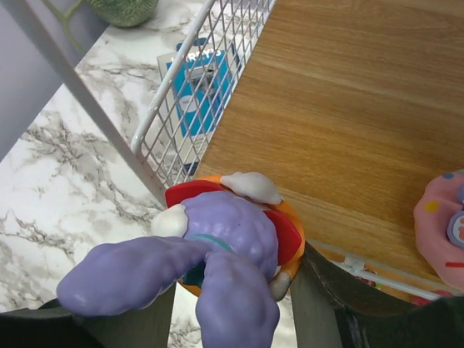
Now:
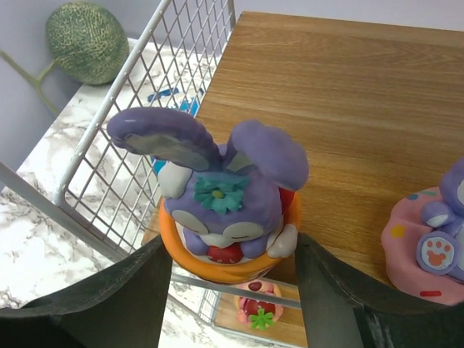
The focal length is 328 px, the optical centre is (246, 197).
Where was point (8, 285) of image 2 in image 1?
[35, 218]
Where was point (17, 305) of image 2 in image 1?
[43, 239]
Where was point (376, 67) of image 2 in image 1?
[425, 41]
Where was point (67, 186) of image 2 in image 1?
[143, 137]
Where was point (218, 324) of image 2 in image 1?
hidden
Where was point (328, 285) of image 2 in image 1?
on the gripper
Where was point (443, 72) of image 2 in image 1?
out of view
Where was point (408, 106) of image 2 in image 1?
[453, 85]
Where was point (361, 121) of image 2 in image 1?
[404, 97]
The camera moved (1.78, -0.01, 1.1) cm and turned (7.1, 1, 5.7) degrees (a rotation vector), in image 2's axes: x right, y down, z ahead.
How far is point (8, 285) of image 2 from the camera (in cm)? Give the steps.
In image 1: (35, 218)
Lens distortion: small
With the camera's turn undone = (35, 218) rotated by (-7.1, -1, -5.7) degrees = (28, 282)
Disparity in x = 28 - 8 = 20 px
Pixels from centre = 28 - 246 = -218 px
Depth = (focal length × move right - pixels from centre × move ahead) / disparity = (328 × 1.78 - (-218) × 1.1) / 20 = (583.84 - (-239.8)) / 20 = 823.64 / 20 = 41.2 cm
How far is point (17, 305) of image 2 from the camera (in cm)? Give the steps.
In image 1: (43, 239)
Lens distortion: small
With the camera's turn undone = (43, 239) rotated by (-7.1, -1, -5.7) degrees = (37, 303)
Disparity in x = 37 - 17 = 20 px
Pixels from centre = 37 - 246 = -209 px
Depth = (focal length × move right - pixels from centre × move ahead) / disparity = (328 × 1.78 - (-209) × 1.1) / 20 = (583.84 - (-229.9)) / 20 = 813.74 / 20 = 40.7 cm
